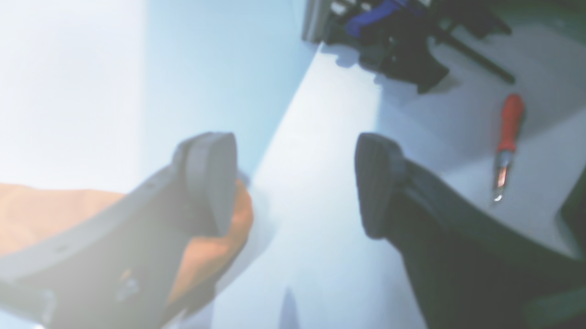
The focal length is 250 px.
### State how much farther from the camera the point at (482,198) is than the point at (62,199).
0.054m

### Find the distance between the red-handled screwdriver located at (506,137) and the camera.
0.254m

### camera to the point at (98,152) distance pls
0.219m

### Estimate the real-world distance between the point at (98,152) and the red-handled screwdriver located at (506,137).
0.391m

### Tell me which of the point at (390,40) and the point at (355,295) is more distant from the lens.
the point at (390,40)

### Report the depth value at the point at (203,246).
0.184m

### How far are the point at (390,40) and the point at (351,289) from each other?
0.247m

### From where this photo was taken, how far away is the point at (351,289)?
0.210m

